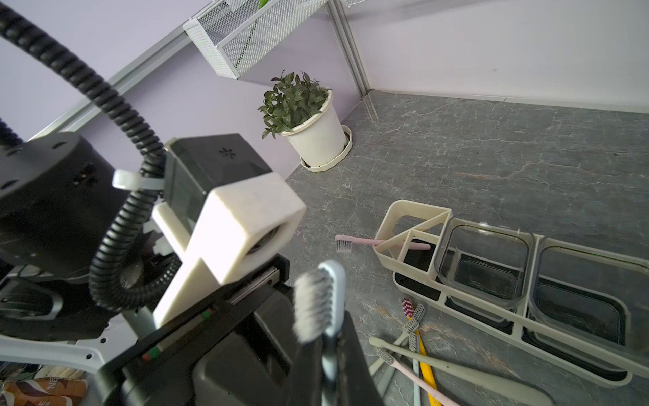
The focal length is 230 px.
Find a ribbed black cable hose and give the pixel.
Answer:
(109, 100)

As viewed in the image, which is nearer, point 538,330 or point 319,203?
point 538,330

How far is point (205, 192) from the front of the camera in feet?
0.227

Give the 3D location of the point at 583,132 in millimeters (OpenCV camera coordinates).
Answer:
(406, -96, 358)

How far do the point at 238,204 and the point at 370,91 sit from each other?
0.779 meters

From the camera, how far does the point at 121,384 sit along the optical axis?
3.25 inches

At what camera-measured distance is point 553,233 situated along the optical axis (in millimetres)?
300

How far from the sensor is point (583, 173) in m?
0.324

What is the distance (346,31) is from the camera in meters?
0.670

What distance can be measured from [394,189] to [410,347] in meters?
0.264

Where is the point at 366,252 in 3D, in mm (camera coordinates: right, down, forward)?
(74, 93, 412)

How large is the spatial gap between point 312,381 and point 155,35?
24.87 inches

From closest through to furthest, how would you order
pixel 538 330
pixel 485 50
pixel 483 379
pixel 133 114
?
pixel 133 114, pixel 538 330, pixel 483 379, pixel 485 50

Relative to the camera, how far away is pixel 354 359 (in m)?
0.070

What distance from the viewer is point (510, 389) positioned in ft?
0.780

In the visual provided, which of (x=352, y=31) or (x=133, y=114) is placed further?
(x=352, y=31)

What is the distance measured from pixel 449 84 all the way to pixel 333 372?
2.111 ft

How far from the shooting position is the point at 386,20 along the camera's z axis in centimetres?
56.3
